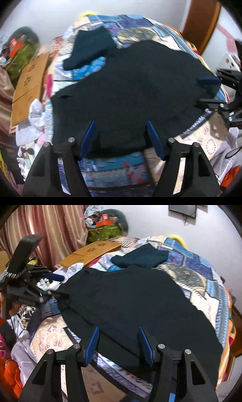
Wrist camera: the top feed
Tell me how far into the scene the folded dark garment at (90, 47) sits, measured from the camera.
Roughly 35.4 cm.
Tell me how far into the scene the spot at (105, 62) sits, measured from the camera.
Roughly 23.8 cm.
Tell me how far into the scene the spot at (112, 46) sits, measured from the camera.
Roughly 32.4 cm.
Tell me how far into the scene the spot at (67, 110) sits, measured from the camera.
Roughly 21.2 cm.
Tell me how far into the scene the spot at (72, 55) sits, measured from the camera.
Roughly 35.2 cm.
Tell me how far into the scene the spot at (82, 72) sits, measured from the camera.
Roughly 34.5 cm.
